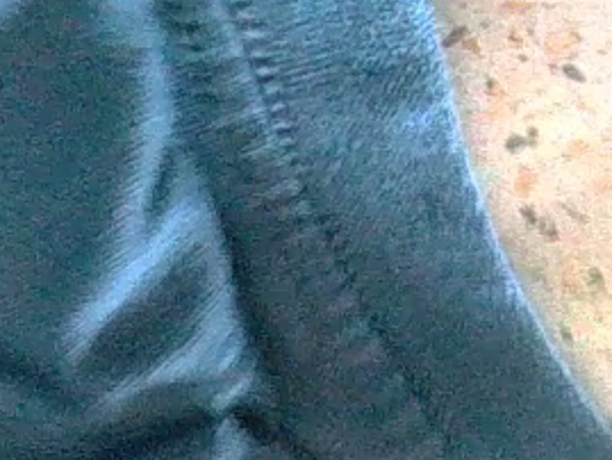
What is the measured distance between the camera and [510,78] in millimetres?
100

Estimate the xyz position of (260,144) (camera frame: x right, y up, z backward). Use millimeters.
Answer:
(-5, 9, -99)

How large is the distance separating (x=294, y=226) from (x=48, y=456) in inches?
1.71

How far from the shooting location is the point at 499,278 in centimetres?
10.9

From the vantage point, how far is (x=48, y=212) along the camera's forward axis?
0.101m

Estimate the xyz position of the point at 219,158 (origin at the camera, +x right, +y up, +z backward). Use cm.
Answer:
(-1.0, 0.8, -10.0)

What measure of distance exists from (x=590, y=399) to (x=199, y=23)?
6.9cm

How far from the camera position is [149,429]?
0.110m

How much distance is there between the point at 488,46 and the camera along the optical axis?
3.89 inches

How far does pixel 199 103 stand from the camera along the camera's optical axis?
3.86 inches

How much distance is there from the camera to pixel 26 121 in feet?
0.324

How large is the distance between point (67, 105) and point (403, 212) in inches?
1.53

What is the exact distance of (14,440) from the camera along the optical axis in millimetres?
110

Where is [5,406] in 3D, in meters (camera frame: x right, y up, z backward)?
(-0.037, -0.022, -0.108)

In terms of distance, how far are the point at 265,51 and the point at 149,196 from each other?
2.1 centimetres

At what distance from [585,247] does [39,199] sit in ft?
0.210

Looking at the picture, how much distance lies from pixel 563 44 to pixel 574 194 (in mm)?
18

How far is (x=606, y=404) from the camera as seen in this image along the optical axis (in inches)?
4.58
